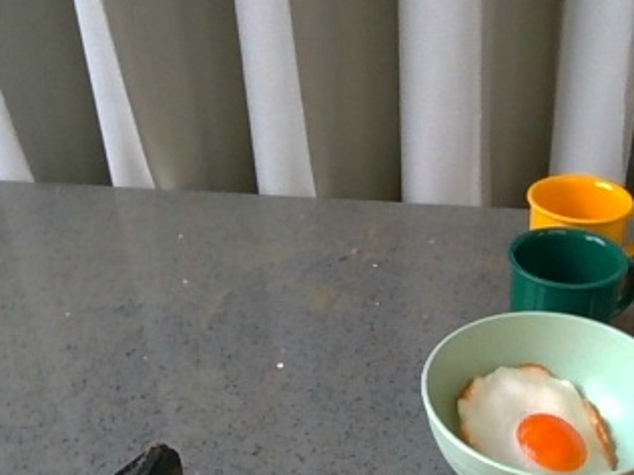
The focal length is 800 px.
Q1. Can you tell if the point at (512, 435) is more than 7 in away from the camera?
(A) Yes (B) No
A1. A

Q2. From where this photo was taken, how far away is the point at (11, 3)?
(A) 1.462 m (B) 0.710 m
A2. B

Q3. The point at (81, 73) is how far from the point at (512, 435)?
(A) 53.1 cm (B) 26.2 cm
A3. A

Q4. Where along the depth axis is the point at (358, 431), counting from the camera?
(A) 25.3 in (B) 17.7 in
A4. B

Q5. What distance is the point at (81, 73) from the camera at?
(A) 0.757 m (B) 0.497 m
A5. A

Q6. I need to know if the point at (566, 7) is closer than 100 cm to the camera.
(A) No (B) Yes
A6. B

